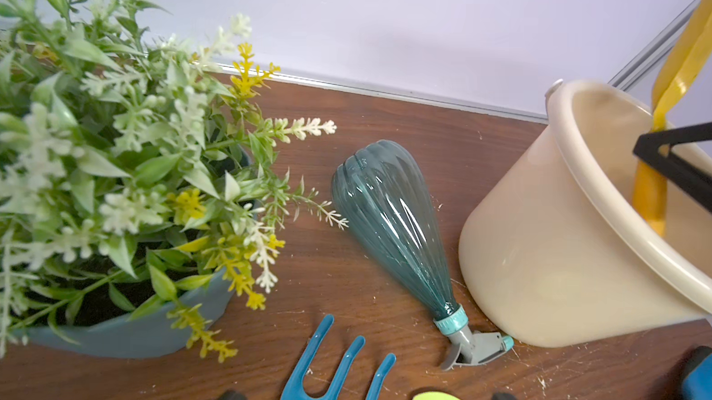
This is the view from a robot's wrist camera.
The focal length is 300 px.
Q: If the image were cropped to keep only x < width / 2, would the part of the cream plastic bucket at (570,271) be cut out?
A: yes
Q: To come at the plant at (97,186) from its side facing the gripper, should you approach it from its left or right, in the camera's view?
A: right
